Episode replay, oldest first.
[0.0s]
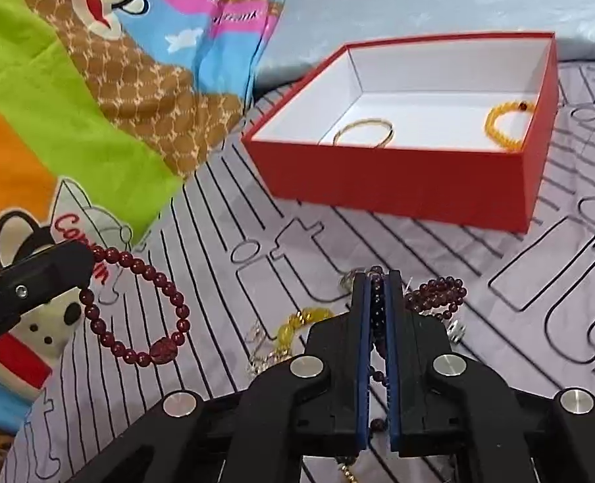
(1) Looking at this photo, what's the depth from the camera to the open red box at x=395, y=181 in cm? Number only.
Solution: 26.2
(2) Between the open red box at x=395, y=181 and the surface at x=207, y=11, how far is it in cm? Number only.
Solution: 54.9
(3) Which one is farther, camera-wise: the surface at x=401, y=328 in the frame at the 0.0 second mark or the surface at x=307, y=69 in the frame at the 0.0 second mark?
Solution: surface at x=307, y=69 in the frame at the 0.0 second mark
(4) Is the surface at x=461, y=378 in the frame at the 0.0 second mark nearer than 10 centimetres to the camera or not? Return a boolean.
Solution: True
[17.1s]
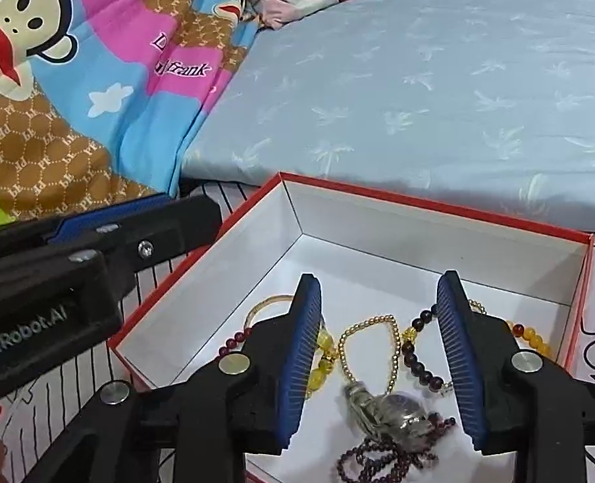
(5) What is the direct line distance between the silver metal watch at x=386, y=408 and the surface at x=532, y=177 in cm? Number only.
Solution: 19.7
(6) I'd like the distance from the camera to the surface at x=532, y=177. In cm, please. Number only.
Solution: 26.5
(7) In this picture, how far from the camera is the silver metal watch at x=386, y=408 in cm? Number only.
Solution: 21.2
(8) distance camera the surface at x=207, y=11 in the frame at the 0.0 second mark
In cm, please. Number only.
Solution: 61.6
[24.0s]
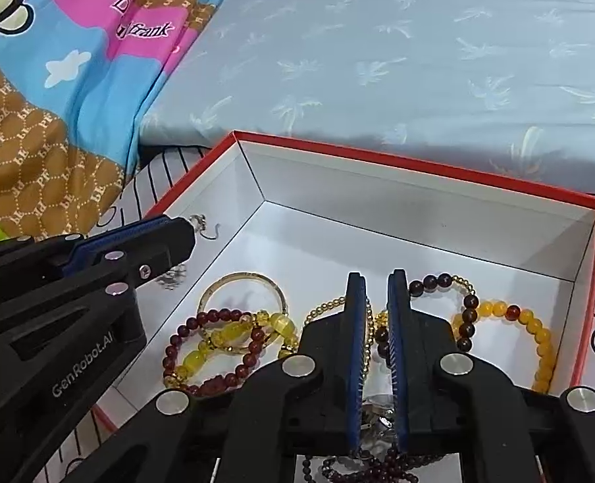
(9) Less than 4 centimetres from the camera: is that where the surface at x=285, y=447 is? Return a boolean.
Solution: False
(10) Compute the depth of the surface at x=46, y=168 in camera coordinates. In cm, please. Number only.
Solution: 38.2
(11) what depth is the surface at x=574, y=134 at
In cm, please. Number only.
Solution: 20.8
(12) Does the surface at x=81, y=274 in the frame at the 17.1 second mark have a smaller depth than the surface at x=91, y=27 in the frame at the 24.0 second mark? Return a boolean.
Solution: True
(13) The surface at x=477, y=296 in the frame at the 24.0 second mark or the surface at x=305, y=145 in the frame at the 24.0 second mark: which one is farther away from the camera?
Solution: surface at x=305, y=145 in the frame at the 24.0 second mark
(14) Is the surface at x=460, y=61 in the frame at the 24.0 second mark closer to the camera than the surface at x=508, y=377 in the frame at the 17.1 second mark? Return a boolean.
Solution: False
